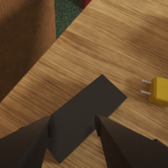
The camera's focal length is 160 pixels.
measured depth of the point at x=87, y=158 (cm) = 20
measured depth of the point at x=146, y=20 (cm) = 33
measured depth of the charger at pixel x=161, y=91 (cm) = 23
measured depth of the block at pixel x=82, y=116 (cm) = 18
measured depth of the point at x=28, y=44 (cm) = 61
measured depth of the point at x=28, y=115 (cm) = 21
